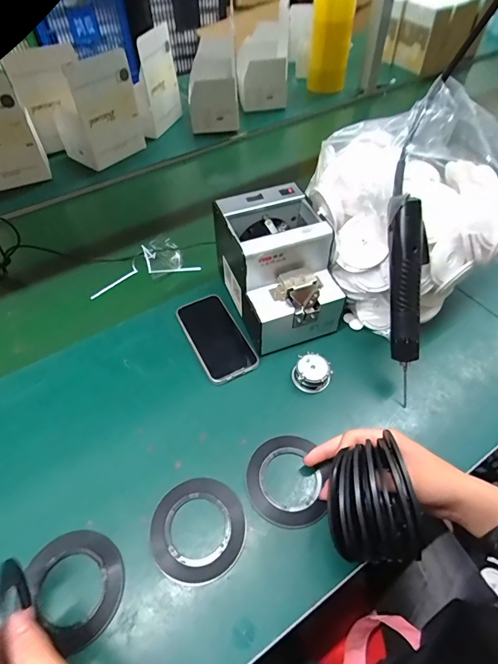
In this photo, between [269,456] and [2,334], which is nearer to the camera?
[269,456]

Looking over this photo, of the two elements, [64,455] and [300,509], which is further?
[64,455]

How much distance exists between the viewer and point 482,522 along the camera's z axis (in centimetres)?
37.1

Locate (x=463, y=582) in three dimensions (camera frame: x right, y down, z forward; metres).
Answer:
(0.292, 0.341, 0.525)

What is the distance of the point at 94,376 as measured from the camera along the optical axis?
53.3 cm

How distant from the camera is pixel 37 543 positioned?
0.41m

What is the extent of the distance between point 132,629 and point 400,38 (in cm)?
150.9

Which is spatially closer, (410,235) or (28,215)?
(410,235)

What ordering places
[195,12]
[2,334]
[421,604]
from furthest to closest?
[195,12] > [2,334] > [421,604]

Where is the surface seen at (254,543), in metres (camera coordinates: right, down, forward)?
(0.005, 0.223, 0.406)

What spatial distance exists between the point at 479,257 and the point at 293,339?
0.26 m

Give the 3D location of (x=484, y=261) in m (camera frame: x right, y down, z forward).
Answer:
(0.304, -0.091, 0.499)

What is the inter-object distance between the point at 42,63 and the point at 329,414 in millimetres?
907

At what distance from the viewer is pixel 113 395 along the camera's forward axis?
518 mm

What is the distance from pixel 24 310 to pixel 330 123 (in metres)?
0.94

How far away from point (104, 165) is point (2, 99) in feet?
0.68

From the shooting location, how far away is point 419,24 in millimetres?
1100

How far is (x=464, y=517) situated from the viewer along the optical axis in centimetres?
38.0

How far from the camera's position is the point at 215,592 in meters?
0.38

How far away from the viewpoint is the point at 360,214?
1.576 ft

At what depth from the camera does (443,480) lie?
38.0cm

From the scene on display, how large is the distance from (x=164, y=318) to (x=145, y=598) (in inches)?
14.00

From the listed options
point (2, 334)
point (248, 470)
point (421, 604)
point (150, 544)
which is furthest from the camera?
point (2, 334)
